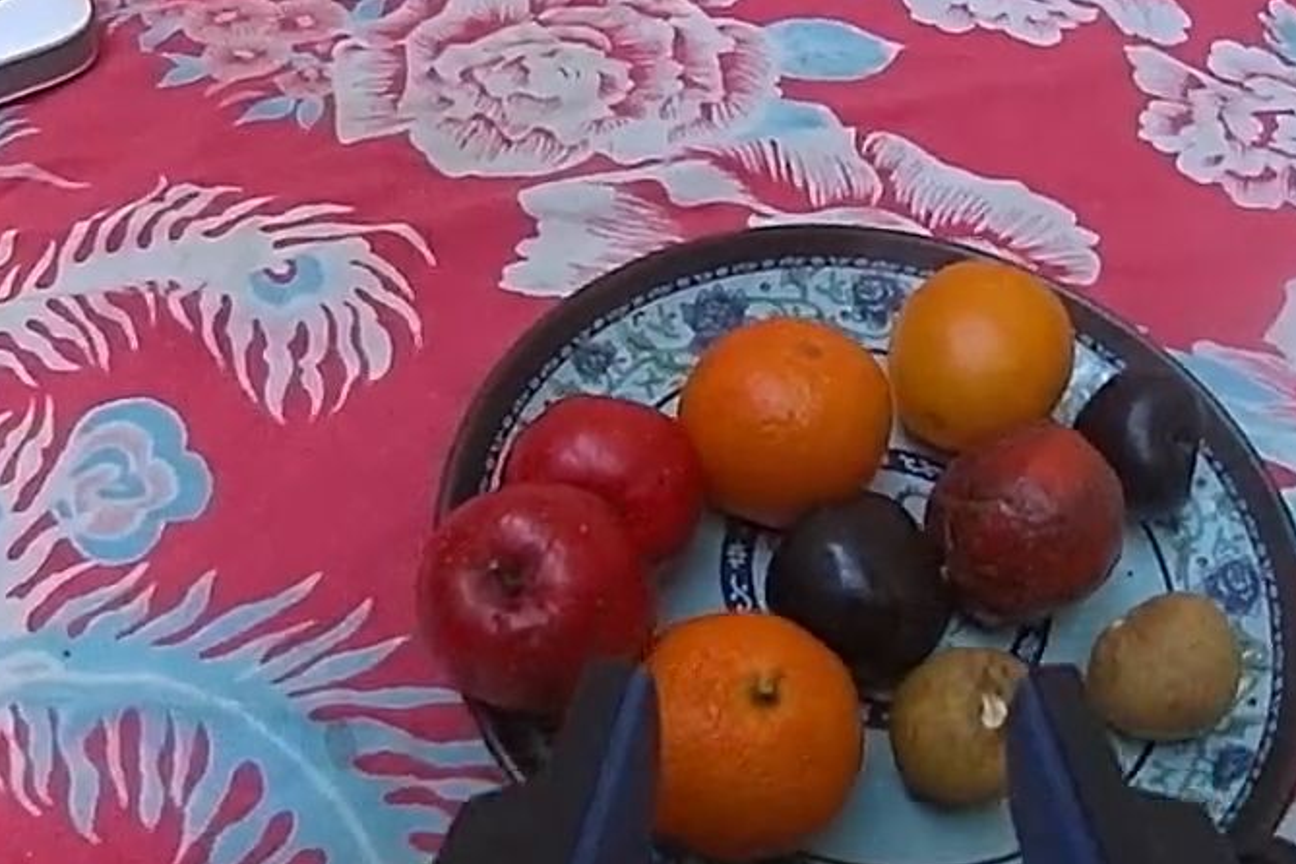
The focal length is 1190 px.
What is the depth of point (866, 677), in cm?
17.2
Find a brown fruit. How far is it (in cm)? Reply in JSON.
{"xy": [1019, 514], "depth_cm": 18.0}
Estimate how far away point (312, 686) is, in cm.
16.6
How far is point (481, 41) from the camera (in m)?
0.289
